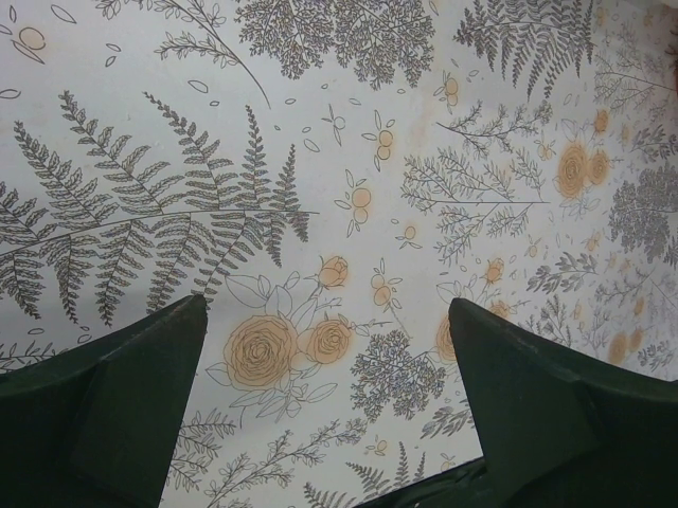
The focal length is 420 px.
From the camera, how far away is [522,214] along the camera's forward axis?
31.1 cm

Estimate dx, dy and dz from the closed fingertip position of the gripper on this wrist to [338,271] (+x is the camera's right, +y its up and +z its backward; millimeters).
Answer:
(6, 11, -81)

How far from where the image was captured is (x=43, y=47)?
0.148 m

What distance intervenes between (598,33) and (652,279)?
0.916 ft

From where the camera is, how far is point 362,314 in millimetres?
244

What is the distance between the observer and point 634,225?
411 mm

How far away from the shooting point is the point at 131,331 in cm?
10.6

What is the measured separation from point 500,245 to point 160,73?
9.62 inches

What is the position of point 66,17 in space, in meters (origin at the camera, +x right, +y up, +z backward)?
(-0.097, 0.088, -0.150)

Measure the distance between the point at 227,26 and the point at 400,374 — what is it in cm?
21.7

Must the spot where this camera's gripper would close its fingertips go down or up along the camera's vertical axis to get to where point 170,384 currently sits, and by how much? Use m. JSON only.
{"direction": "down", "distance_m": 0.018}

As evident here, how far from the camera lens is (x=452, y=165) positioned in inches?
10.42

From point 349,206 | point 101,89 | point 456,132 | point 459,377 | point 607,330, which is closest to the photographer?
point 101,89

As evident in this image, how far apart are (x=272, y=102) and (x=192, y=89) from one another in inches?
1.47

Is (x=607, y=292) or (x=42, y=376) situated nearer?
(x=42, y=376)

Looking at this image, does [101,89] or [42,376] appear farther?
[101,89]

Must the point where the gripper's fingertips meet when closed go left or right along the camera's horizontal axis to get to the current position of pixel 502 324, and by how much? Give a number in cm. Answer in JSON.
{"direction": "right", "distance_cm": 4.9}

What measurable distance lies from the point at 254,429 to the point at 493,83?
10.20 inches

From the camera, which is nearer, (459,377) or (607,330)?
(459,377)

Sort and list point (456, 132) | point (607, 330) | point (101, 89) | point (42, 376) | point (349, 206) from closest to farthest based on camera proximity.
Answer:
point (42, 376), point (101, 89), point (349, 206), point (456, 132), point (607, 330)

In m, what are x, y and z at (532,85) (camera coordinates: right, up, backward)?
(0.144, 0.124, -0.294)

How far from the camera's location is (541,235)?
32.9 centimetres

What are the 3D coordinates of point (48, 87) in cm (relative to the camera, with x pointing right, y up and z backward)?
(-10.4, 6.3, -15.0)

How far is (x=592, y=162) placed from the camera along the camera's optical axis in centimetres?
35.3

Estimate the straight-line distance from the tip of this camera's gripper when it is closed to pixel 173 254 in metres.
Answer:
0.079

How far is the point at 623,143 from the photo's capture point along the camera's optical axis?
0.375m

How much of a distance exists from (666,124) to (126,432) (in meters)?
0.531
